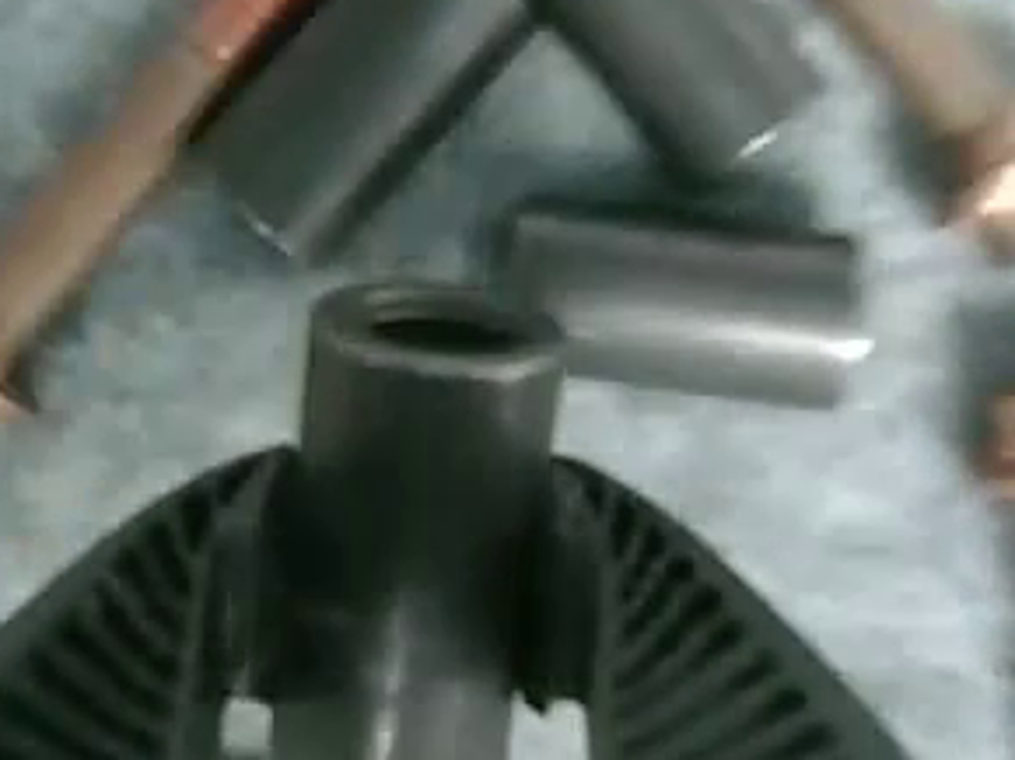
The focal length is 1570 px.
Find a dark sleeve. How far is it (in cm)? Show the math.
Position in the image: (428, 376)
Opposite edges: (265, 533), (528, 570)
Apparent span = √((528 - 265)² + (570 - 533)²) = 266 px
True span ≈ 2.0 cm
Depth = focal length · true span / apparent span = 1570 · 2.0 / 266 = 11.8 cm
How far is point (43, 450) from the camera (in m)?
0.163
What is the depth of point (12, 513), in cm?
16.2
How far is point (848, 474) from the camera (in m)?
0.162
